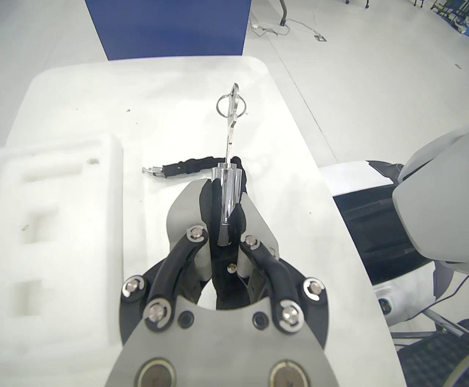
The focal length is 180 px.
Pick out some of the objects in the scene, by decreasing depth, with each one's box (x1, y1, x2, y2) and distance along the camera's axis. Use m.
black strap: [163, 156, 247, 192], 0.304 m
white foam tray: [0, 134, 123, 380], 0.212 m

